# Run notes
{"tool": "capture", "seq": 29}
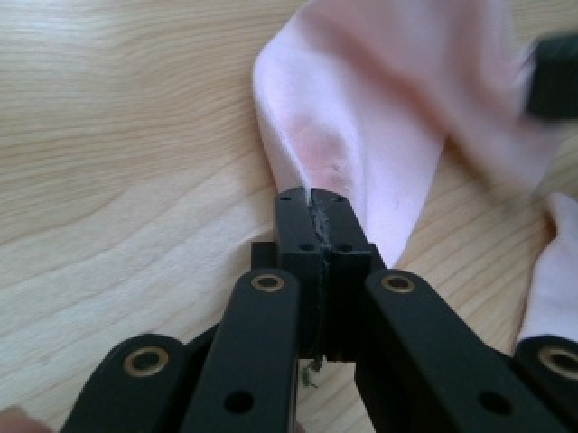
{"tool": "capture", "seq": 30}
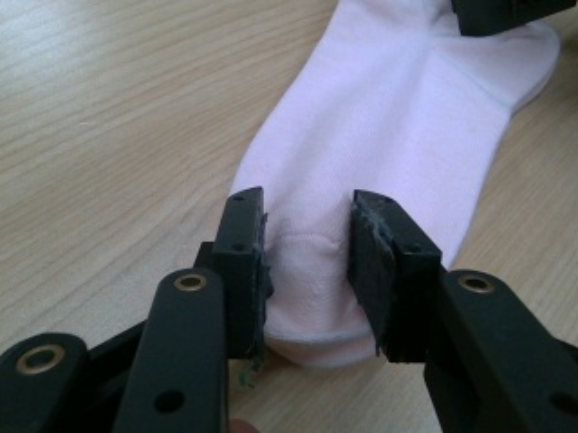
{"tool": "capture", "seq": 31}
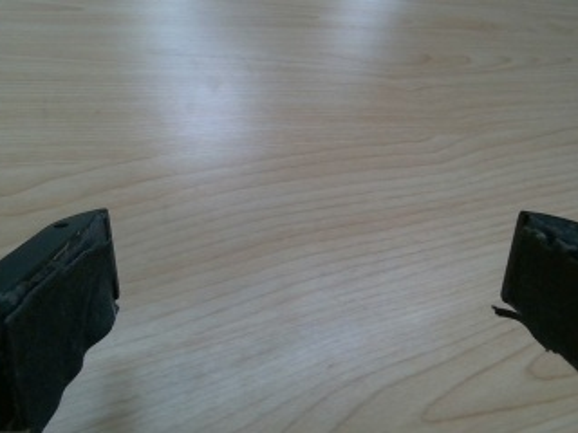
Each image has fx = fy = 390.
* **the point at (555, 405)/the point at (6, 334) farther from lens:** The point at (555, 405)
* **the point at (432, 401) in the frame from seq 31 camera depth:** 5 inches
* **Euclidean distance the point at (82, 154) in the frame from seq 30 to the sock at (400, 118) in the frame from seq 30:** 4 inches
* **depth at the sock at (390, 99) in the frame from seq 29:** 6 inches
